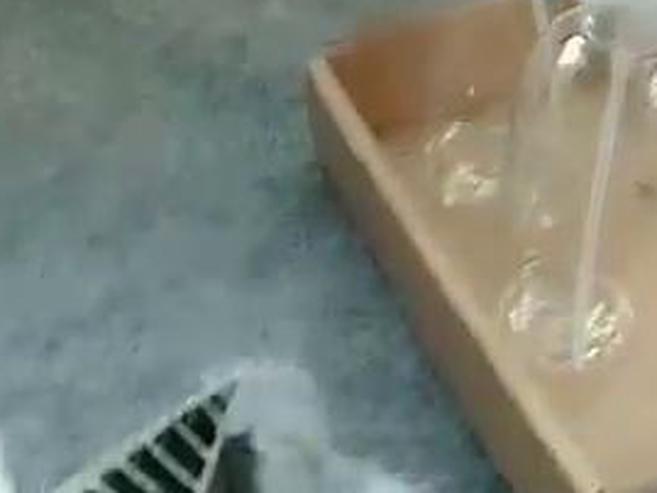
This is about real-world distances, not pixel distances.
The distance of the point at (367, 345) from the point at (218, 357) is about 3.9 cm.
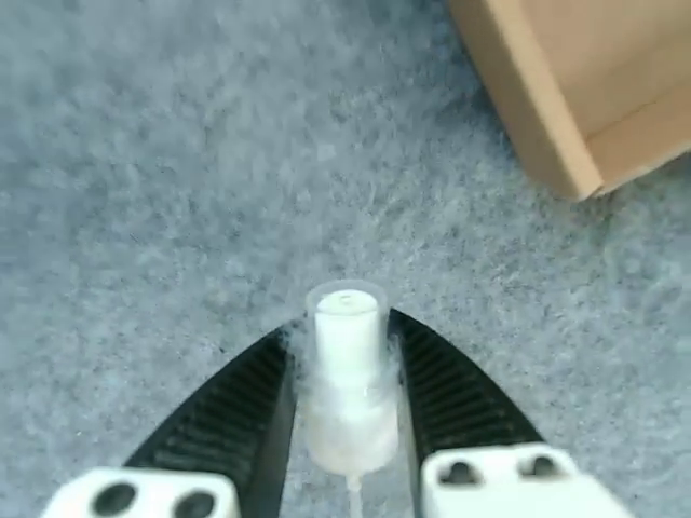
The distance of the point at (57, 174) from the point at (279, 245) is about 7.4 cm.
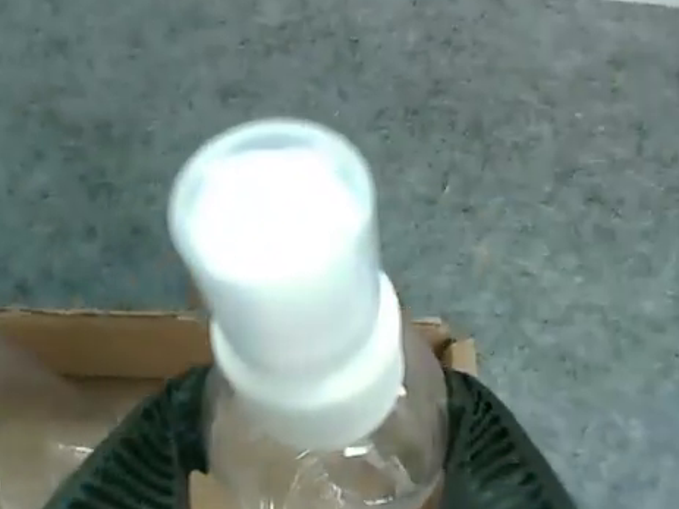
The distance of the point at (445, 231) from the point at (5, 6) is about 20.1 cm.
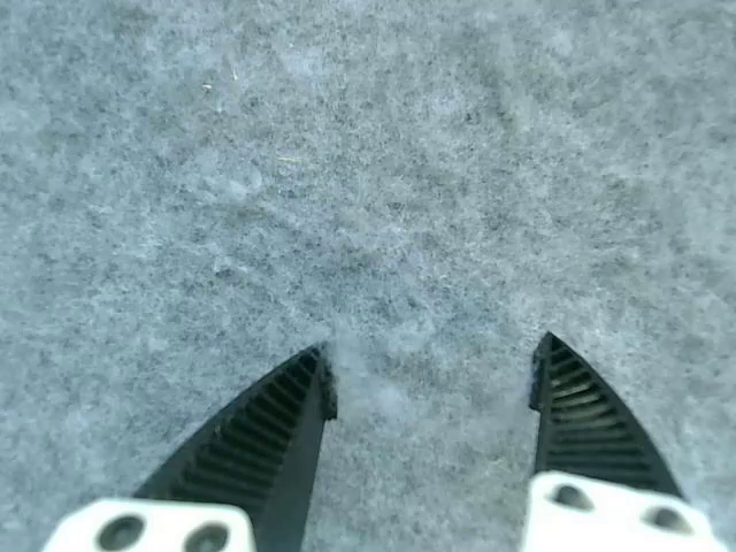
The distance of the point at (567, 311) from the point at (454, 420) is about 4.0 cm.
